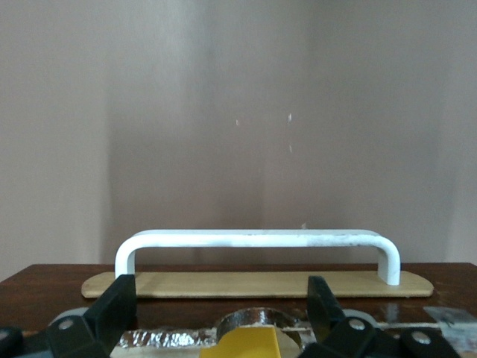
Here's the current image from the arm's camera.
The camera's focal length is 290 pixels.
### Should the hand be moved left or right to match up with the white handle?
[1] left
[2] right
2

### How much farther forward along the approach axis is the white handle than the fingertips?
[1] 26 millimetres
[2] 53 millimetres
1

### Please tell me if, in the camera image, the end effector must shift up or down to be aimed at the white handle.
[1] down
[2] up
2

